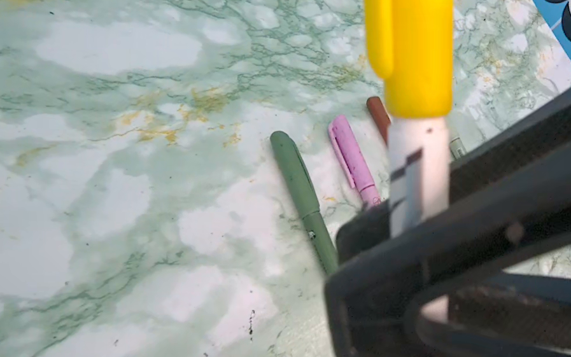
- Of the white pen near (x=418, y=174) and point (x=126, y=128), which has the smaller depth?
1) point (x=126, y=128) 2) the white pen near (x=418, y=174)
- 2
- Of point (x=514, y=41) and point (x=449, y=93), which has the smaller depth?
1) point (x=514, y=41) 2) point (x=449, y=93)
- 2
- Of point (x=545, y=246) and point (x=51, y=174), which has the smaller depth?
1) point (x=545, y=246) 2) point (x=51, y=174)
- 1
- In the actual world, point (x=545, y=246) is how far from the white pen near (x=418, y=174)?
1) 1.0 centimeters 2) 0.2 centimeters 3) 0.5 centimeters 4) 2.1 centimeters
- 4
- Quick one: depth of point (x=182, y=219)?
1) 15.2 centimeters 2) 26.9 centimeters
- 2
